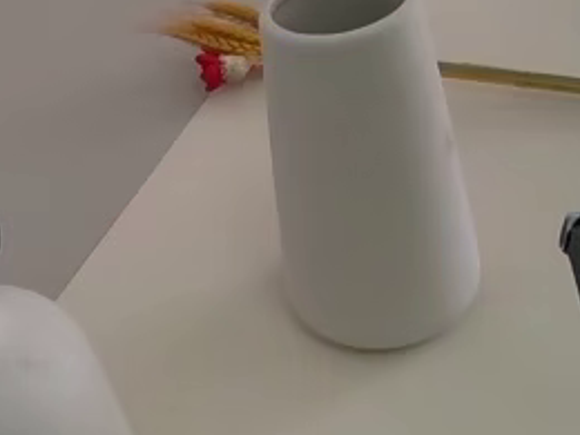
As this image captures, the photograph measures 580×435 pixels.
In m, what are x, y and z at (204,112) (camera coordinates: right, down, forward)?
(-0.053, -0.064, 0.534)

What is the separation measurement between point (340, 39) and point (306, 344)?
14.4 centimetres

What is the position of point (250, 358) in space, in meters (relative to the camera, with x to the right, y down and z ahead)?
(-0.017, 0.059, 0.374)

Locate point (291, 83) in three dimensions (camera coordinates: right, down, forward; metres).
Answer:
(0.000, -0.046, 0.299)

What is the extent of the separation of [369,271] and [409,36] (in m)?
0.091

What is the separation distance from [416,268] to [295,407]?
7.2 cm

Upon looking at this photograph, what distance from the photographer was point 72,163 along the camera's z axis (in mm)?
517

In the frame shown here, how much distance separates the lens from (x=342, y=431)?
33.9 centimetres

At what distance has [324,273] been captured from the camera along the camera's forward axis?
344 millimetres

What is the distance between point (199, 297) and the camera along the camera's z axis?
408mm

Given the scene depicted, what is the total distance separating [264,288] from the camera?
0.404 meters

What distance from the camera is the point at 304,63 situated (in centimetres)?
29.1

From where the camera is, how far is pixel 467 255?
362mm

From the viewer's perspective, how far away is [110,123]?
544mm

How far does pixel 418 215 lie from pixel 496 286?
7.2cm

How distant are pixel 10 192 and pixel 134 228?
9.8 cm

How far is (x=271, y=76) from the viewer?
308 millimetres
